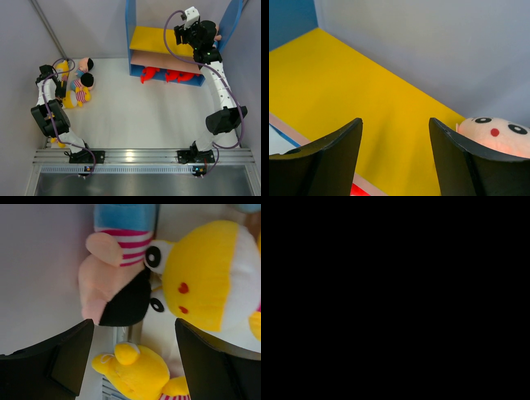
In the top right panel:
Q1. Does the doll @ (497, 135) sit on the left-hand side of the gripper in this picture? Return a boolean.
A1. False

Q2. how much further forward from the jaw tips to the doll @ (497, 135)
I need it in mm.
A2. 18

